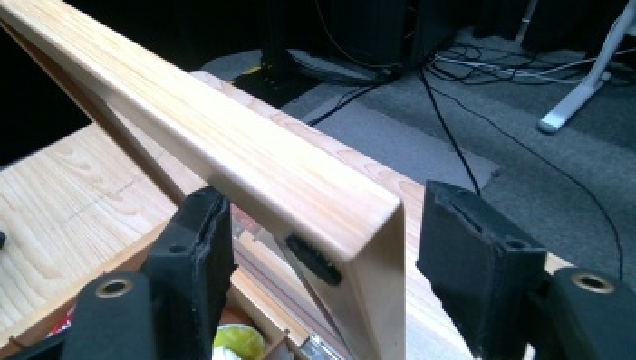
measured depth of the point at (46, 104): 43.6 inches
the point at (452, 87) observed depth: 67.9 inches
the point at (33, 250) distance to camera: 15.9 inches
camera-to-point at (9, 241) distance: 16.2 inches
depth reading for the point at (296, 116): 63.4 inches
the point at (281, 69) depth estimate: 66.9 inches
dist the point at (9, 241) to the point at (345, 149): 15.8 inches
